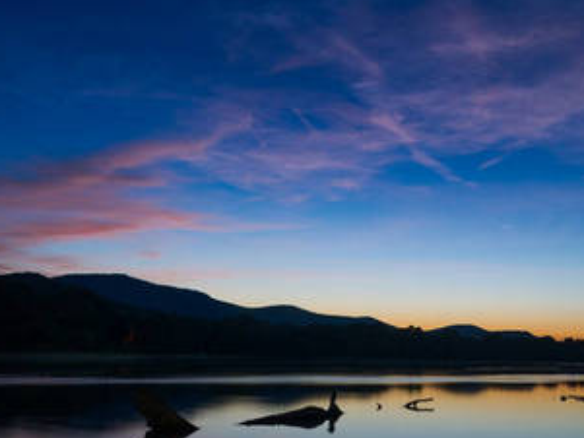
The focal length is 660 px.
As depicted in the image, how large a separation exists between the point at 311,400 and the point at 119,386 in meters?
20.6

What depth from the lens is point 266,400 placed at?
5218 centimetres

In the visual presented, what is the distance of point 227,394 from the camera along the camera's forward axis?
56.5m

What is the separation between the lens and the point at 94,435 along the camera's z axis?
1266 inches

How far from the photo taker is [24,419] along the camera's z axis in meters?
37.5

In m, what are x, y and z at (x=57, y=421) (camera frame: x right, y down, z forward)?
(-12.00, 10.63, 36.93)

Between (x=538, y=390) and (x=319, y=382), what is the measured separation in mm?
25293

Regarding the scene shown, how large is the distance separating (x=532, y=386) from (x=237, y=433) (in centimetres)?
4803

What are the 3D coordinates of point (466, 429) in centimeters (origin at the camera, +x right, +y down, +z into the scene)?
(945, 1136, 3440)

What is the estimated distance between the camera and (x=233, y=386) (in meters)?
66.3

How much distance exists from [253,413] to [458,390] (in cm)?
2975

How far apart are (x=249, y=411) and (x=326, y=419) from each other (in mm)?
6840

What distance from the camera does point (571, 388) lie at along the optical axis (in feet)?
216

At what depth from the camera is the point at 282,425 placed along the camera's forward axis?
3578 cm

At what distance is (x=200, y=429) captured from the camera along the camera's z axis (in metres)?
34.4

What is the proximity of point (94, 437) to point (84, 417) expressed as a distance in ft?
26.1

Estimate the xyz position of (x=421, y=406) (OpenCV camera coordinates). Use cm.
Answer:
(964, 1377, 4740)

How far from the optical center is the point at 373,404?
1924 inches
